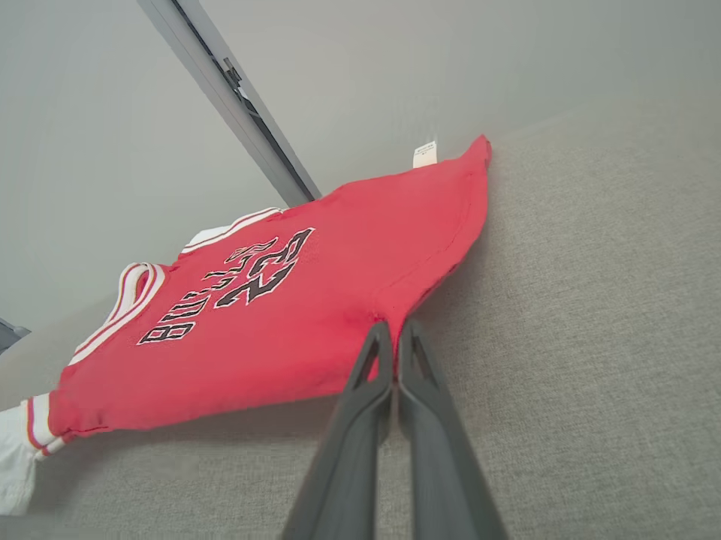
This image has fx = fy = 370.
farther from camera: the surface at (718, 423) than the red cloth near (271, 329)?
no
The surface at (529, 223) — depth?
23.6 centimetres
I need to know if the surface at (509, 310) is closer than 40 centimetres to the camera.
yes
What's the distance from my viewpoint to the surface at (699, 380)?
13.5 centimetres
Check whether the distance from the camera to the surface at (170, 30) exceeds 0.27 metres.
yes
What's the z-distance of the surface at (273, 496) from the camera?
17.8 centimetres
